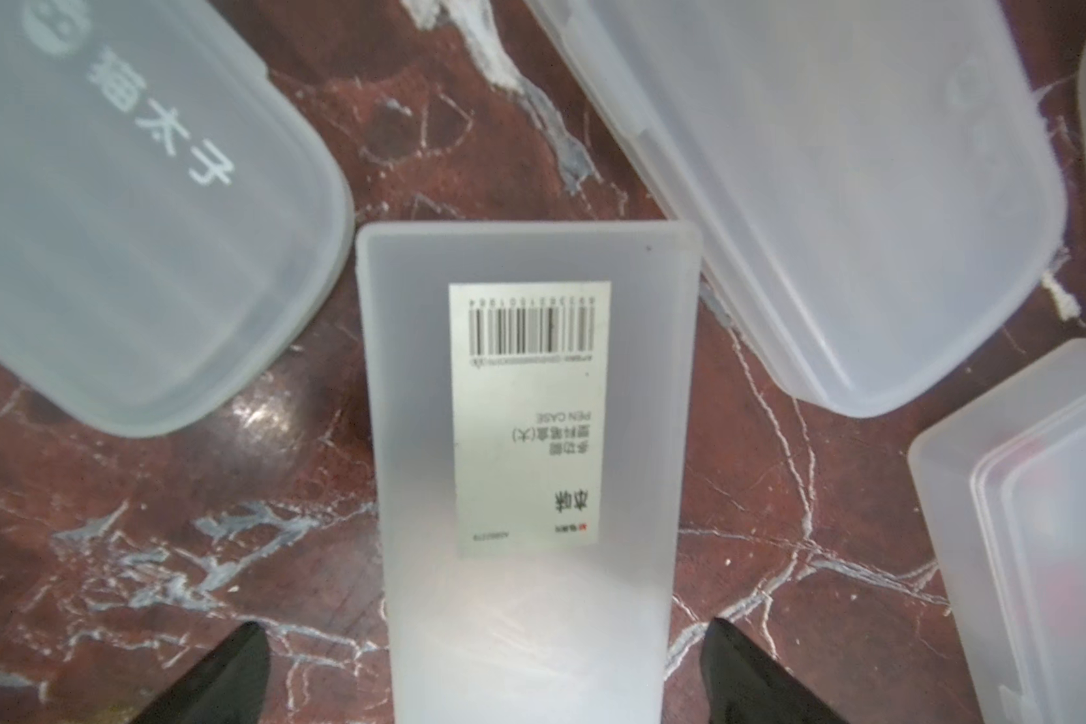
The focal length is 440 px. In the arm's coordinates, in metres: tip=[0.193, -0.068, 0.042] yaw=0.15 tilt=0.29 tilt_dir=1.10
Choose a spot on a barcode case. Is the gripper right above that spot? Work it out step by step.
Barcode case: at (524, 677)
Where the gripper would land: (477, 609)
Error right in the image ≈ 0.012 m
Error up in the image ≈ -0.021 m
Image right, in the arm's axes = (cos(yaw), sin(yaw)) = (cos(0.15), sin(0.15)) = (0.989, 0.149)
Image up, in the arm's axes = (-sin(yaw), cos(yaw)) = (-0.149, 0.989)
Move = error right × image right + error up × image up = 0.012 × (0.989, 0.149) + (-0.021) × (-0.149, 0.989) = (0.015, -0.019) m
Target = tip + move = (0.193, -0.068) + (0.015, -0.019) = (0.208, -0.087) m
Distance to move = √(0.015² + (-0.019)²) = 0.024 m
Lined up (within 0.02 m)? 0.024 ≥ 0.02, so no
